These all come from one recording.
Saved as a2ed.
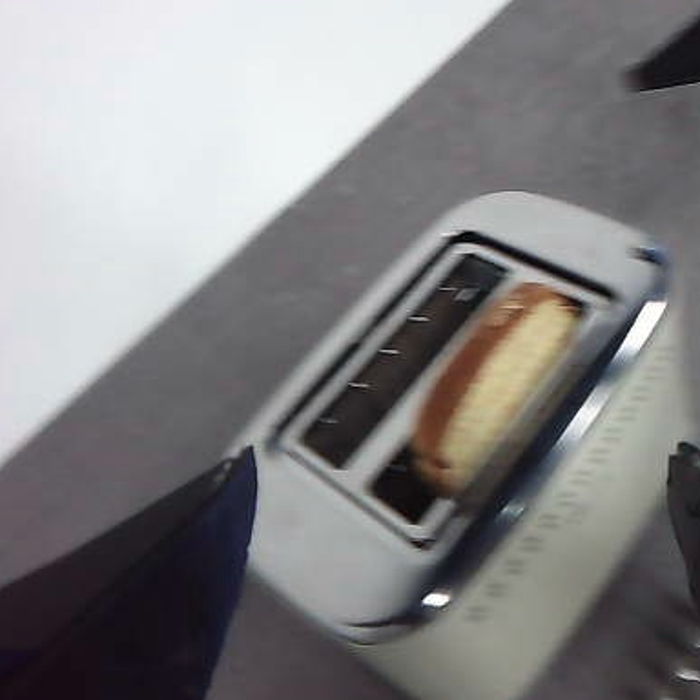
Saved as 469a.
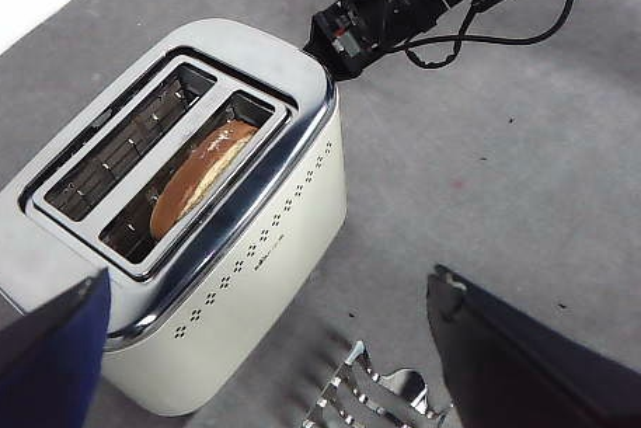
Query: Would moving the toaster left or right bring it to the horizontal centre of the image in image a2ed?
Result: left
